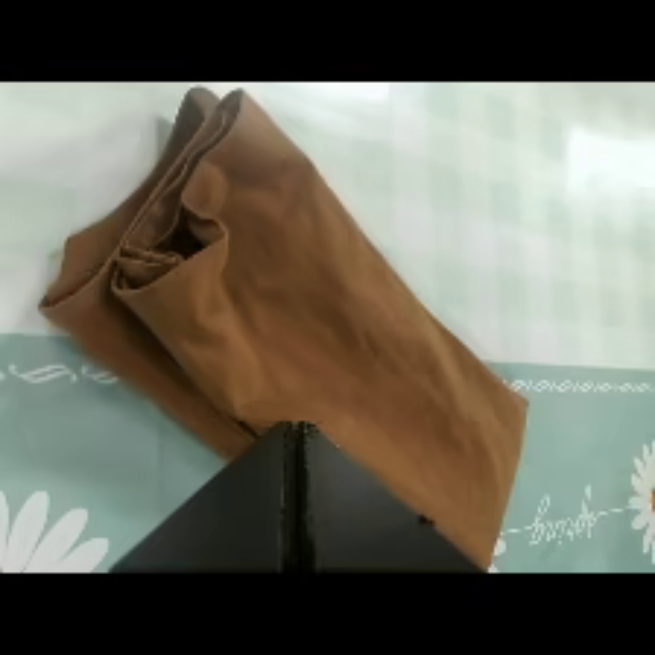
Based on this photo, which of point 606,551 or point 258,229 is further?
point 606,551

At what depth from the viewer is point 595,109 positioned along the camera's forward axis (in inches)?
27.99

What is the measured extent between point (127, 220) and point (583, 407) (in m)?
0.456

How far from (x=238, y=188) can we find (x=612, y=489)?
18.68 inches

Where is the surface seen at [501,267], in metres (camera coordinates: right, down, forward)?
(0.163, -0.060, 0.585)

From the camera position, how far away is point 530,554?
0.566m

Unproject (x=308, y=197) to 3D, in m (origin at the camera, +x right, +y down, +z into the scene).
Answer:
(0.002, -0.085, 0.422)

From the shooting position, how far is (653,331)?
28.97 inches

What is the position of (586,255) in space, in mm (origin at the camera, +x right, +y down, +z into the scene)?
(268, -79, 670)

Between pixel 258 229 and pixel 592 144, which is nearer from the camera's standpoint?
pixel 258 229

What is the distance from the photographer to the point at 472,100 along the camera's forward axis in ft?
1.924

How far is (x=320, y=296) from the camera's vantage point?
435mm

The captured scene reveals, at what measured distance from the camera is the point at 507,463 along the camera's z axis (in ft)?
1.793

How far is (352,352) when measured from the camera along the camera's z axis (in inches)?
17.99

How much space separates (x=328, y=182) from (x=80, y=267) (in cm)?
18.9

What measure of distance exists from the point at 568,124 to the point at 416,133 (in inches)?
8.81

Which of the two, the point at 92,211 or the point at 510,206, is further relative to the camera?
the point at 510,206

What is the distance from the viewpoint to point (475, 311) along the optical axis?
55.7 cm

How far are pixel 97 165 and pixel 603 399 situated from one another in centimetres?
51.1

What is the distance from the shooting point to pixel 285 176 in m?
0.414

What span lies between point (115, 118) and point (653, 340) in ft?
1.957
